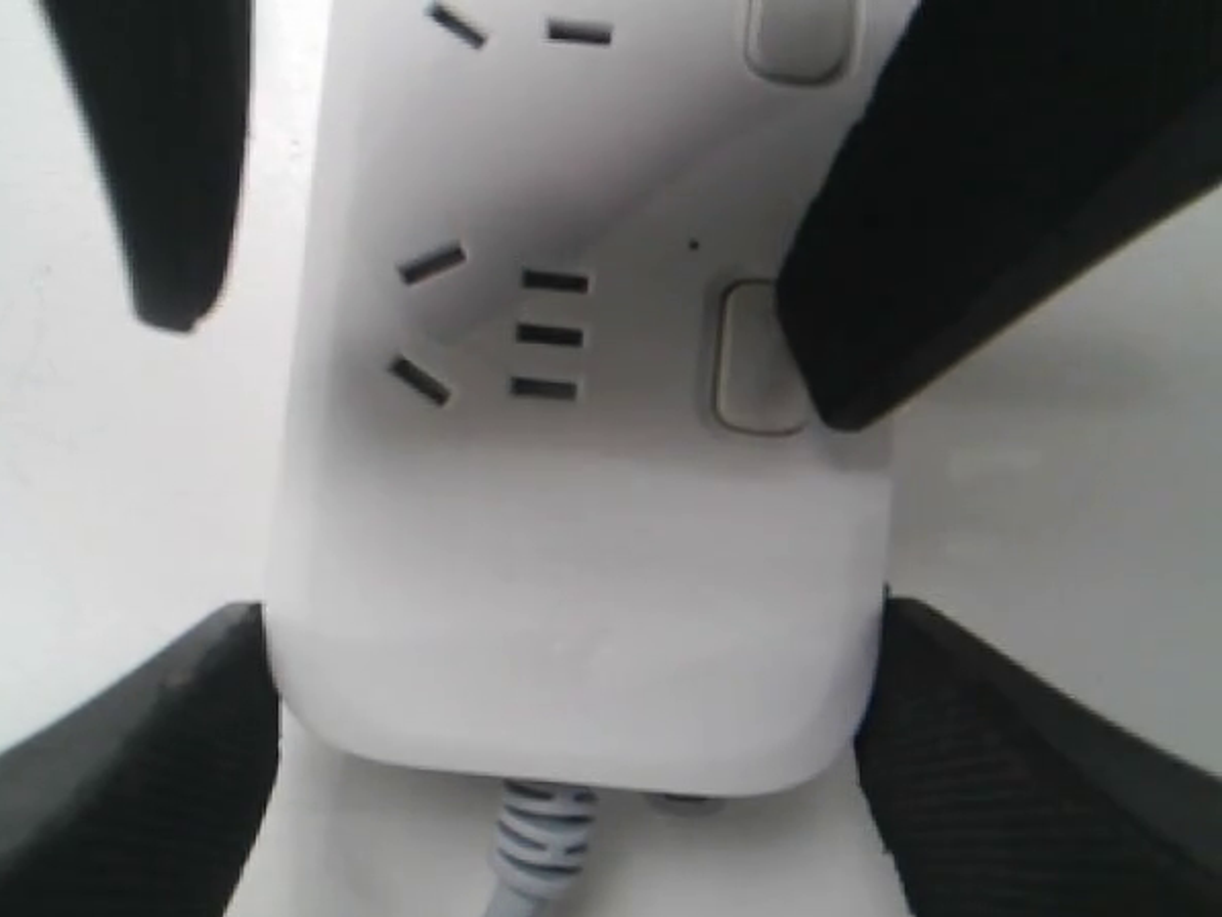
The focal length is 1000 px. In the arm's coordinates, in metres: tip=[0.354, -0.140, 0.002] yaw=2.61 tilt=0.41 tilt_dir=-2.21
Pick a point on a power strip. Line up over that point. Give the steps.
Power strip: at (578, 547)
Where the gripper would land: (577, 714)
Offset right in the image: about -0.001 m
Offset up in the image: about 0.021 m
Image right, in the arm's axes = (cos(yaw), sin(yaw)) = (cos(2.61), sin(2.61)) = (-0.862, 0.507)
Image up, in the arm's axes = (-sin(yaw), cos(yaw)) = (-0.507, -0.862)
Move = offset right * image right + offset up * image up = -0.001 * (-0.862, 0.507) + 0.021 * (-0.507, -0.862) = (-0.010, -0.019) m
Goal = tip + move = (0.354, -0.140) + (-0.010, -0.019) = (0.344, -0.159) m
Distance to move = sqrt((-0.010)^2 + (-0.019)^2) = 0.021 m
Lined up to begin with (within 0.02 m)? 0.021 >= 0.02, so no
